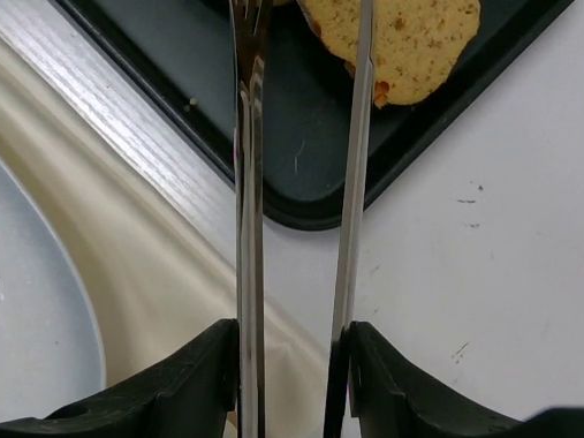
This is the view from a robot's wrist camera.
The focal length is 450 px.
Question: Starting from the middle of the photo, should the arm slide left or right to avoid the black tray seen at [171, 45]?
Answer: right

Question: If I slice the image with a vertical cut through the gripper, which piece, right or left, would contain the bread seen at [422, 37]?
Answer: right

